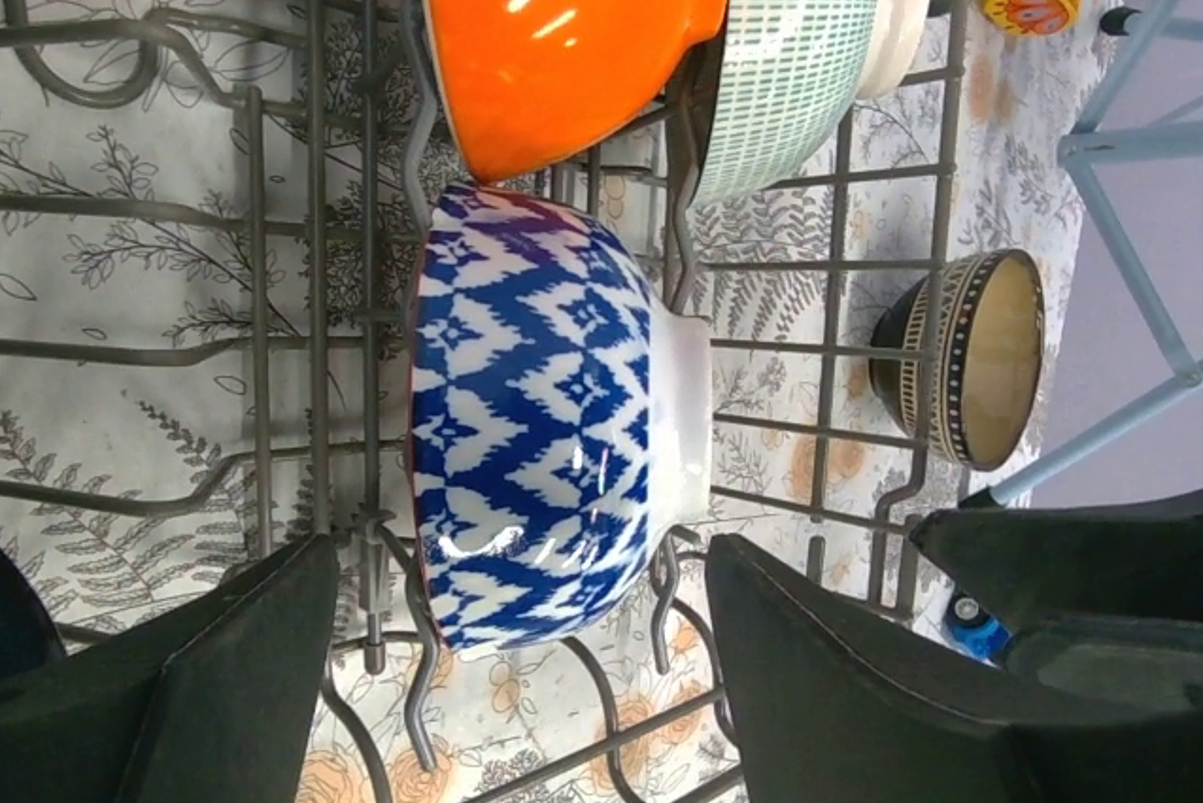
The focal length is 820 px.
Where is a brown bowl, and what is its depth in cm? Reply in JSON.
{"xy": [981, 384], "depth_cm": 41.1}
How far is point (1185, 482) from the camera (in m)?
0.643
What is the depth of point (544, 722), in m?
0.304
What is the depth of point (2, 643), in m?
0.110
